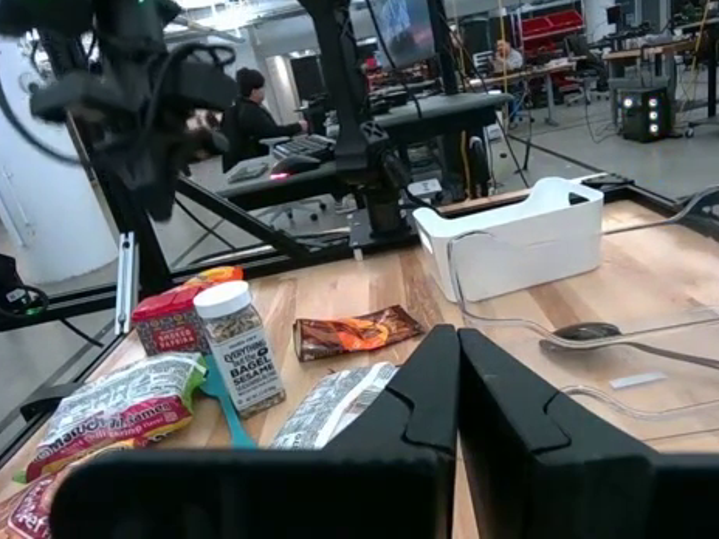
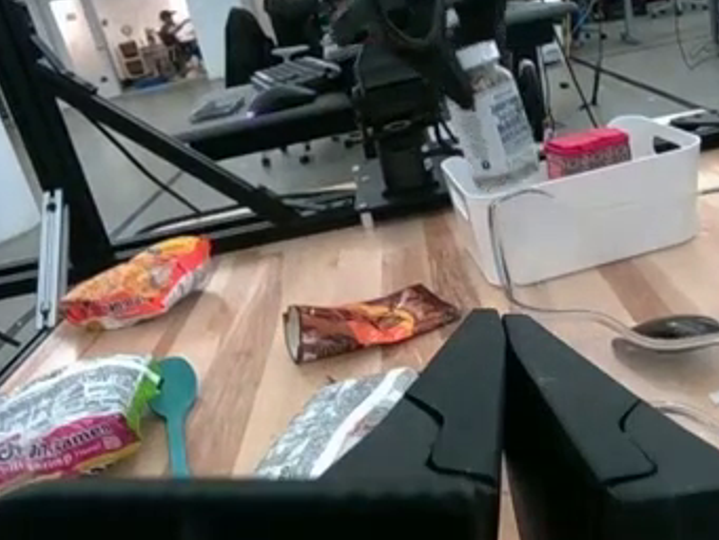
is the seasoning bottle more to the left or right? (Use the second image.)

Right

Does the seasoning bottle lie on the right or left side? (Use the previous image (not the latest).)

Left

